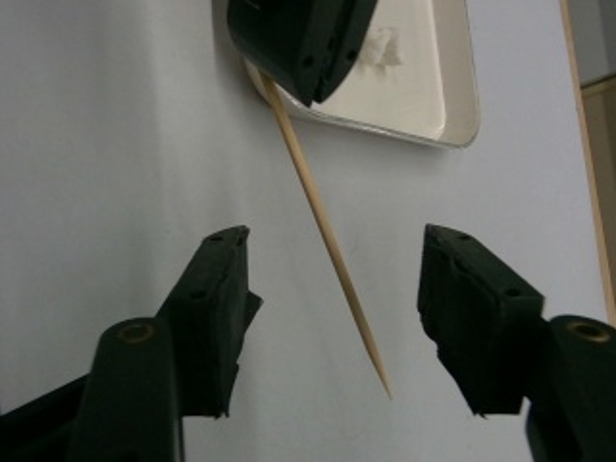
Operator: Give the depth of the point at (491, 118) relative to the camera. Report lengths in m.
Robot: The camera is 0.285 m from the point at (491, 118).
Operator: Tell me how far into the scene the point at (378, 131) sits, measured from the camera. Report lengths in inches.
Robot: Estimated at 7.1 in.
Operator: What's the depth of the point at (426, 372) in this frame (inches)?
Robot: Roughly 8.1 in.
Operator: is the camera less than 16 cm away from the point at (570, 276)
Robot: No
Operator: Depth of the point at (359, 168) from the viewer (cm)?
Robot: That's 19.6 cm.
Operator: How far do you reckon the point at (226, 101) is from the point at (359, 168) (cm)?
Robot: It comes to 7.1 cm.
